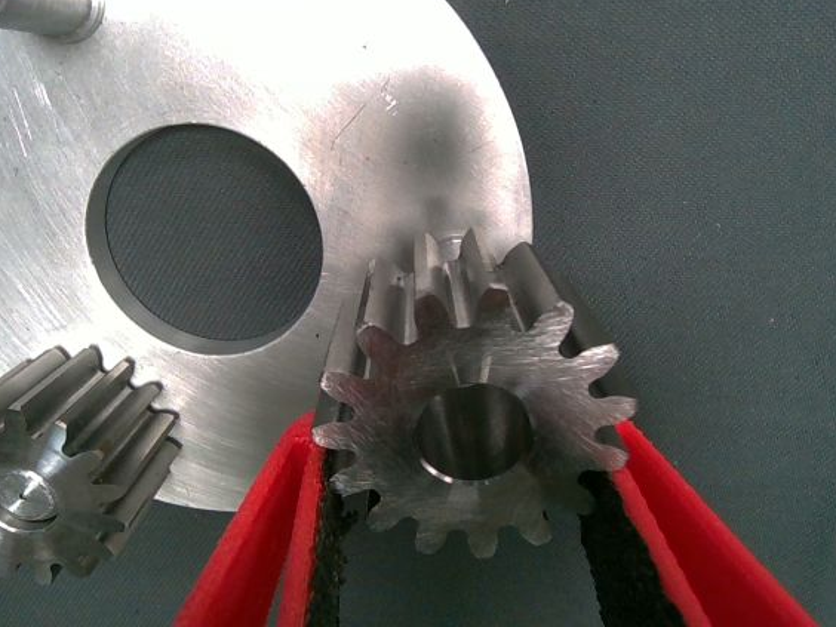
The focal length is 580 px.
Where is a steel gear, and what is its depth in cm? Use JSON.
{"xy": [469, 426], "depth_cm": 7.4}
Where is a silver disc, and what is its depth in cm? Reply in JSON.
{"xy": [282, 30], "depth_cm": 10.7}
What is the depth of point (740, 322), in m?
0.131
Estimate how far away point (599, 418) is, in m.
0.071
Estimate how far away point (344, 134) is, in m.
0.113
